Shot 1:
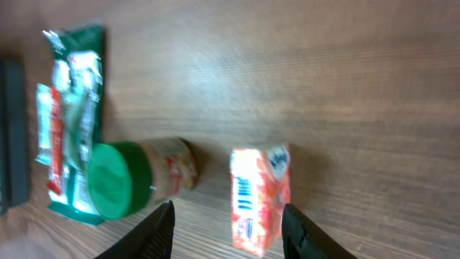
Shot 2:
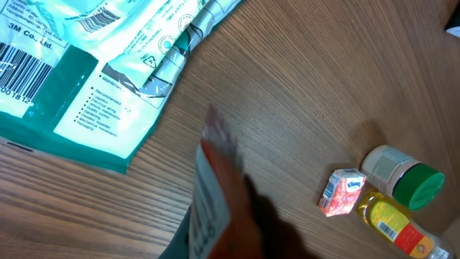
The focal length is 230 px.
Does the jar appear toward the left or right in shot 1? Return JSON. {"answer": "left"}
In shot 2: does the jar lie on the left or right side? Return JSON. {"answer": "right"}
